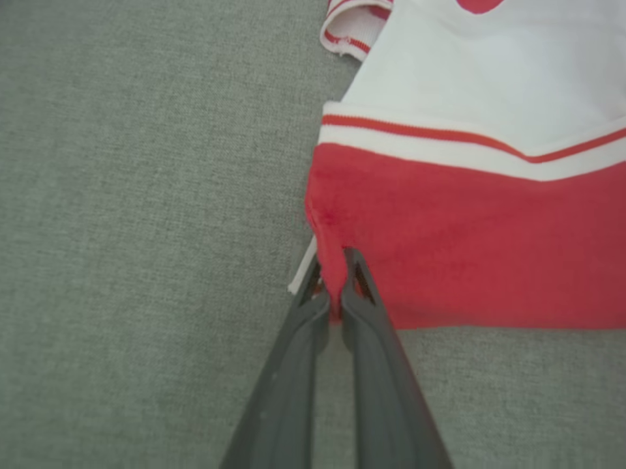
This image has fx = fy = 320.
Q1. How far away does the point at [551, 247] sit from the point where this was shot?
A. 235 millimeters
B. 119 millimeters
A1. B

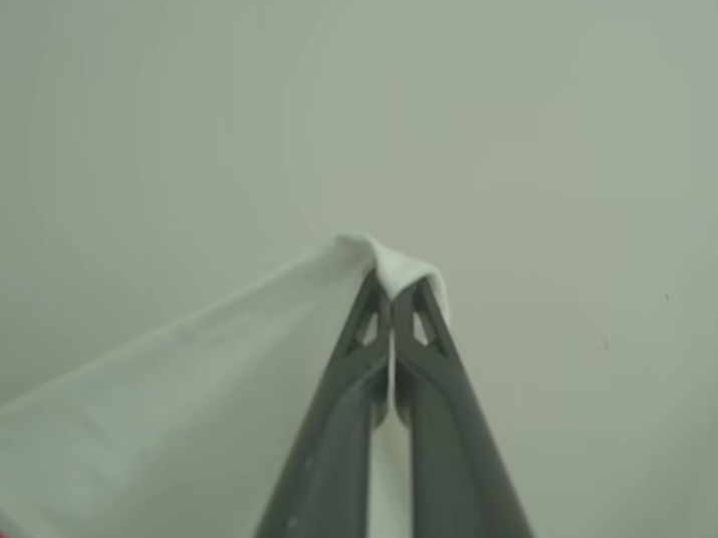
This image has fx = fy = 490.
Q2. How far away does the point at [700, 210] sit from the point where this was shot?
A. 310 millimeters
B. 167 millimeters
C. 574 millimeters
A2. C

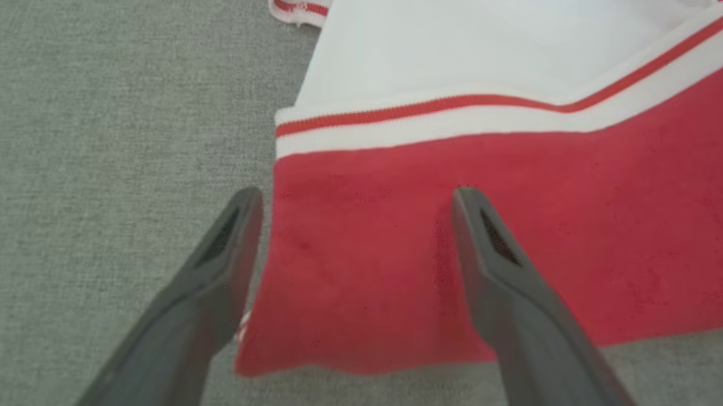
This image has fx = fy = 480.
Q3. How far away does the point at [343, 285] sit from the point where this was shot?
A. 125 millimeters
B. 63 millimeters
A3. A

